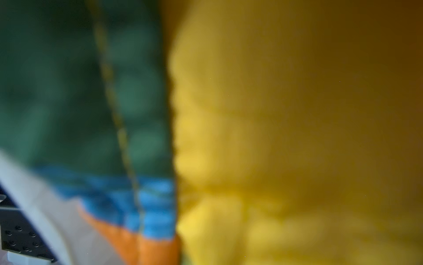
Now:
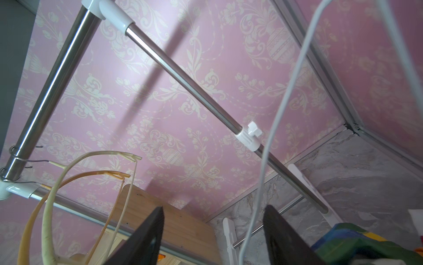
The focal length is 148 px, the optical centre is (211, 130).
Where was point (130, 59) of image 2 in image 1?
out of view
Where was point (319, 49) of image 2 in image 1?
out of view
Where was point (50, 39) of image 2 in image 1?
out of view
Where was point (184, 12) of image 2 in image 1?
out of view
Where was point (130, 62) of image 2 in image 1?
out of view
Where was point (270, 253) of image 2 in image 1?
on the gripper
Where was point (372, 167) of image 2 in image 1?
out of view
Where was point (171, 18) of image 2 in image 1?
out of view
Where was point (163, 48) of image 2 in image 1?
out of view
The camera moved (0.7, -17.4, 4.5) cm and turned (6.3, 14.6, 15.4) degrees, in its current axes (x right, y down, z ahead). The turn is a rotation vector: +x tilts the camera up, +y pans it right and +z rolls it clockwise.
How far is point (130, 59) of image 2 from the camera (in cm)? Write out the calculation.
Match in image 1: out of view, so can't triangulate
Depth ≈ 45.5 cm
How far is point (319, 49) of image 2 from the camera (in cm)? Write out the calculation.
Match in image 1: out of view, so can't triangulate
Depth ≈ 42.2 cm
